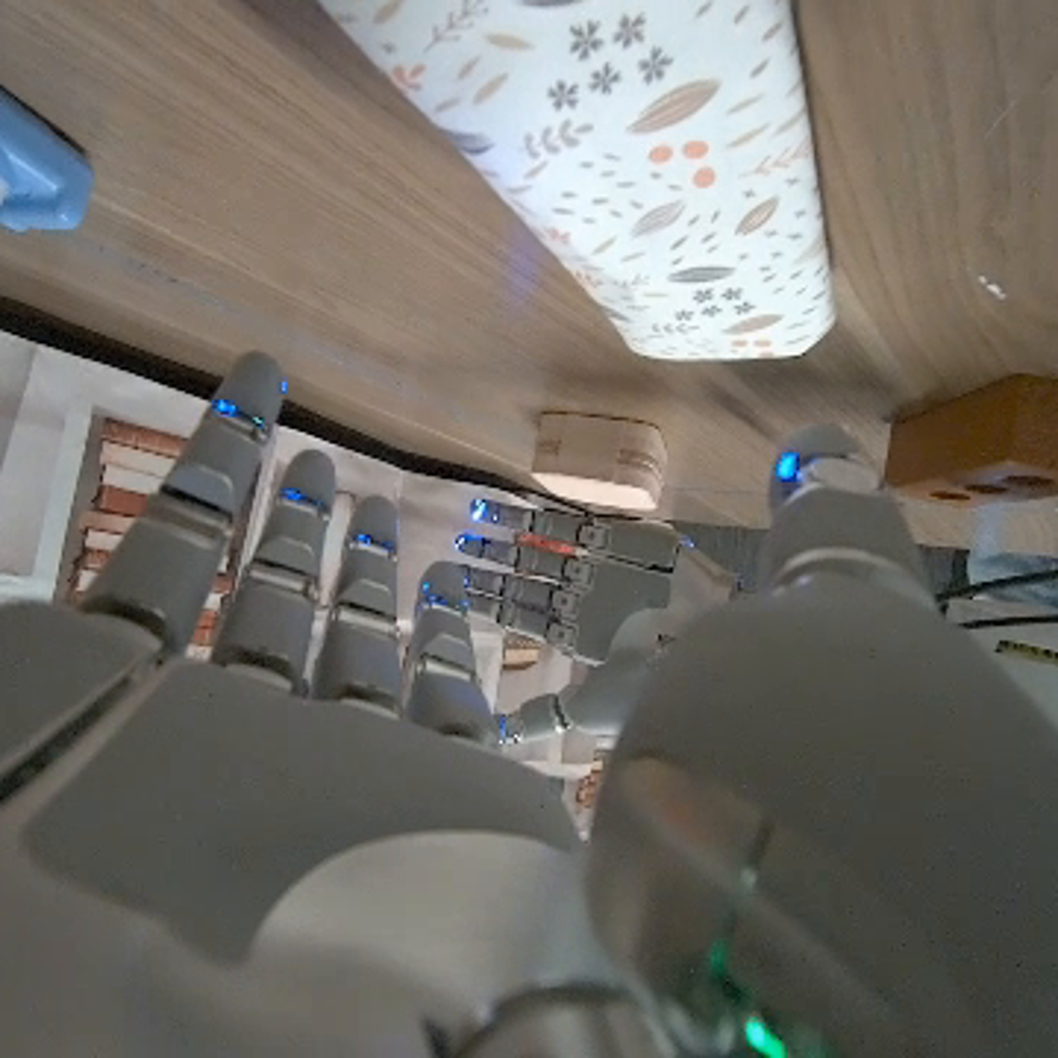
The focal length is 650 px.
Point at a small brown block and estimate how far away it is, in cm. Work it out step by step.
Pixel: (1024, 442)
Edges: (1001, 381), (1014, 498)
Size in the image = √((1014 - 1001)² + (498 - 381)²) = 118 px
Physical size ≈ 5.7 cm
Depth = focal length · physical size / size in the image = 650 · 5.7 / 118 = 31.4 cm
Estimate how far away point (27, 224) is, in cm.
27.9
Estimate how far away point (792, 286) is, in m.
0.22
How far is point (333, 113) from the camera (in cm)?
21.9
